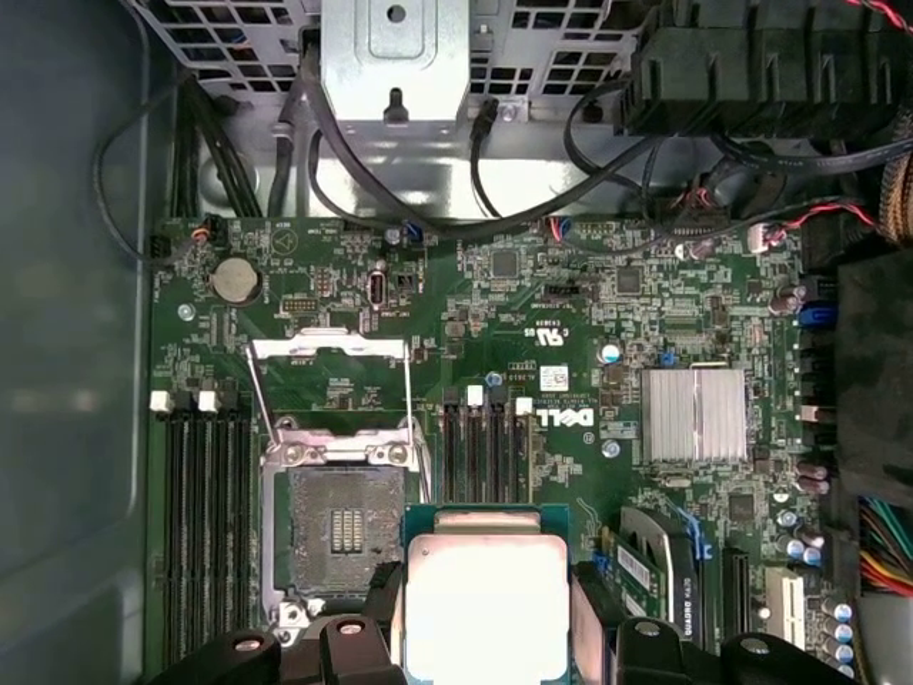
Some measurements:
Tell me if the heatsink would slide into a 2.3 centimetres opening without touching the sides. No
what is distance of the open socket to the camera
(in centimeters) 25.5 centimetres
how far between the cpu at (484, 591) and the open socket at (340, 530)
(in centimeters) 12.4 centimetres
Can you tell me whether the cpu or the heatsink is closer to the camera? The cpu
